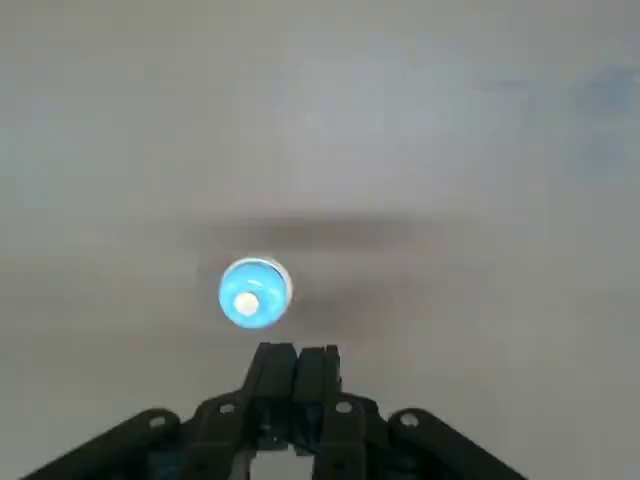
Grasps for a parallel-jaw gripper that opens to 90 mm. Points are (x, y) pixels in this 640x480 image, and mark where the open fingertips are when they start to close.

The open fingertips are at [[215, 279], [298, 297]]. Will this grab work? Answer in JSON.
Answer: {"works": true}

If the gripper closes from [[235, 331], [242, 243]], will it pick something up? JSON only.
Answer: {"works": true}

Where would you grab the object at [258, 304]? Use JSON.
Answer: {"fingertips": [[216, 265], [295, 315]]}

